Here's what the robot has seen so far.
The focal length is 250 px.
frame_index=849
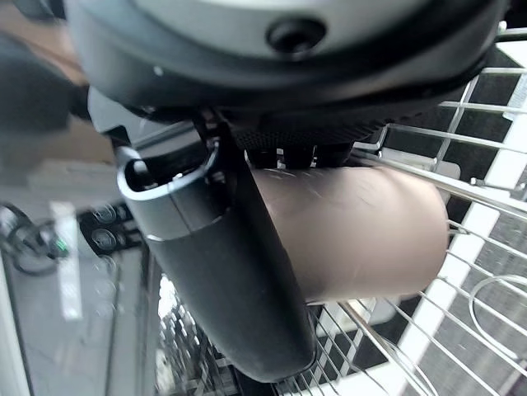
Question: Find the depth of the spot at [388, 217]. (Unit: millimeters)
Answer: 109 mm

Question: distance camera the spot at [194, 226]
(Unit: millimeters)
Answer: 61 mm

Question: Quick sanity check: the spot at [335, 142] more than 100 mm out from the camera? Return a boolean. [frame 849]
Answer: false

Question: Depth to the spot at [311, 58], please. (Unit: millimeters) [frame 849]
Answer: 46 mm

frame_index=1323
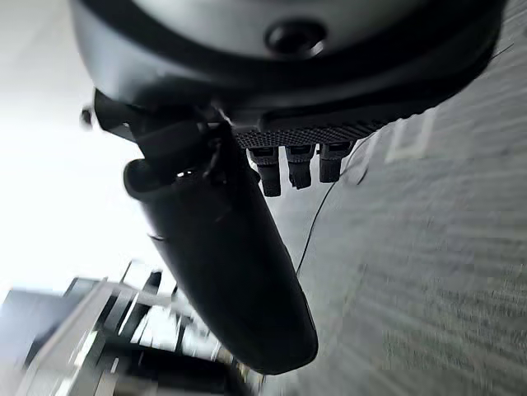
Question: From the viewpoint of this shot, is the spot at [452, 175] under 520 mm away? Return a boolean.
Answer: false

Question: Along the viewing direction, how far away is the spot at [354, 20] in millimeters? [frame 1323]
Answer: 42 mm

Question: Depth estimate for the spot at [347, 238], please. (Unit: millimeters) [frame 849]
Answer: 106 mm

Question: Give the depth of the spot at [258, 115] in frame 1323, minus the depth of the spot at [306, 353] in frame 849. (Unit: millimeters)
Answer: -35 mm

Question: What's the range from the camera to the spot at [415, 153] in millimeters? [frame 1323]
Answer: 800 mm

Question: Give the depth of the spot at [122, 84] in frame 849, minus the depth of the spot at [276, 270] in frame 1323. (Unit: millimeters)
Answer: -23 mm

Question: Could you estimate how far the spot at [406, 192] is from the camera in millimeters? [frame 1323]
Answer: 770 mm

